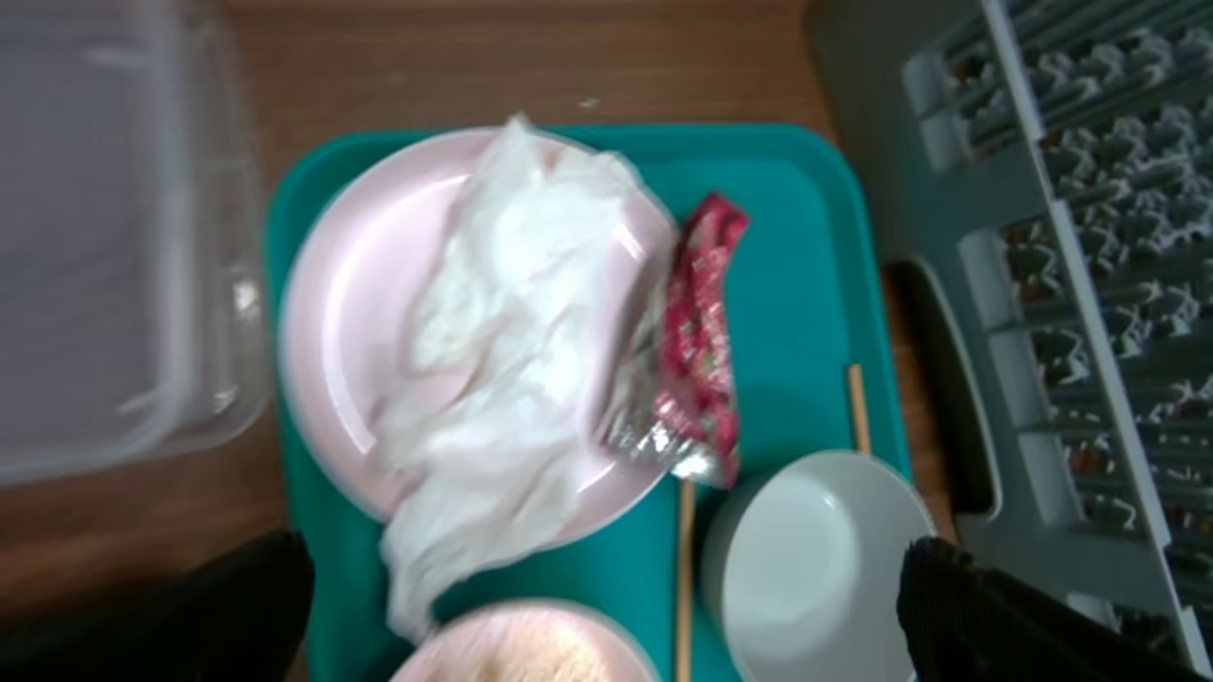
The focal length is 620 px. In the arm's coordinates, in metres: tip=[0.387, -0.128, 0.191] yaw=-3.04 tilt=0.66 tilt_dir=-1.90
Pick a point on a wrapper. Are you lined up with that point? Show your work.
Wrapper: pixel (671, 429)
Spot straight below the gripper: (473, 470)
Gap right in the picture ≈ 0.078 m
Gap up in the picture ≈ 0.019 m
Picture right, in the arm's axes = (cos(yaw), sin(yaw)) = (cos(-3.04), sin(-3.04)) = (-0.995, -0.101)
Picture up, in the arm's axes = (-sin(yaw), cos(yaw)) = (0.101, -0.995)
Move = gap right × picture right + gap up × picture up = 0.078 × (-0.995, -0.101) + 0.019 × (0.101, -0.995) = (-0.076, -0.027) m
New position = tip + move = (0.387, -0.128) + (-0.076, -0.027) = (0.311, -0.155) m
Length of the move = √((-0.076)² + (-0.027)²) = 0.081 m
Lined up (within 0.02 m)? 0.081 ≥ 0.02, so no
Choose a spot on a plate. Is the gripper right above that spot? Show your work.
Plate: pixel (368, 254)
Spot straight below the gripper: (473, 470)
Gap right in the picture ≈ -0.049 m
Gap up in the picture ≈ 0.093 m
Picture right, in the arm's axes = (cos(yaw), sin(yaw)) = (cos(-3.04), sin(-3.04)) = (-0.995, -0.101)
Picture up, in the arm's axes = (-sin(yaw), cos(yaw)) = (0.101, -0.995)
Move = gap right × picture right + gap up × picture up = -0.049 × (-0.995, -0.101) + 0.093 × (0.101, -0.995) = (0.058, -0.088) m
New position = tip + move = (0.387, -0.128) + (0.058, -0.088) = (0.445, -0.216) m
Length of the move = √(0.058² + (-0.088)²) = 0.105 m
Lined up (within 0.02 m)? 0.105 ≥ 0.02, so no
